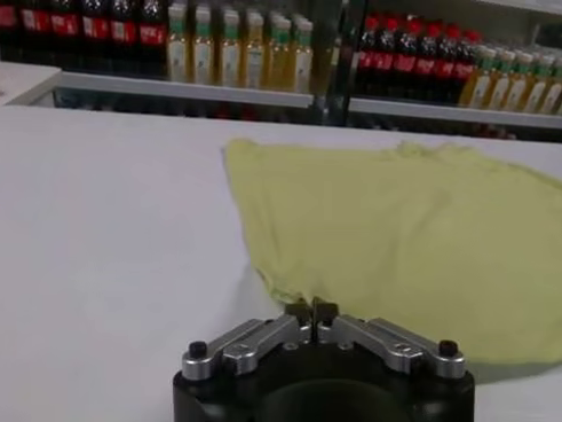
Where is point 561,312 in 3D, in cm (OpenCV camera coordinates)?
(25.2, 9.1, 33.0)

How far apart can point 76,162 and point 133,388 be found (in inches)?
12.88

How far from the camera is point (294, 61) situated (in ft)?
3.673

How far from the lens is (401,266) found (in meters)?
0.357

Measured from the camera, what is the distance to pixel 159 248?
344 millimetres

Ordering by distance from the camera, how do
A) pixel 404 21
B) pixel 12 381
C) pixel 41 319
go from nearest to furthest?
pixel 12 381 < pixel 41 319 < pixel 404 21

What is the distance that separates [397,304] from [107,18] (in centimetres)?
104.2

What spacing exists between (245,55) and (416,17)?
0.620 meters

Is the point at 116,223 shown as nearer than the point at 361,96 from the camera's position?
Yes

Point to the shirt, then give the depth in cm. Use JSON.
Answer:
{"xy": [436, 231], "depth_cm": 41.8}

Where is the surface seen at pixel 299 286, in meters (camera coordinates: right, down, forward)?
(0.016, 0.063, 0.316)

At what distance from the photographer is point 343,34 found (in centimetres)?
100.3

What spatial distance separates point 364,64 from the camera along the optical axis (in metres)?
1.157

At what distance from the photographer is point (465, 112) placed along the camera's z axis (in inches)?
49.45

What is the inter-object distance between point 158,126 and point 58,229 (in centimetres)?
28.5

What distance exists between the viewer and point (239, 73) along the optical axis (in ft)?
3.661

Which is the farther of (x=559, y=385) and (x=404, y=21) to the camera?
(x=404, y=21)

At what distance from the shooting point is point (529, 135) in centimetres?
152.3
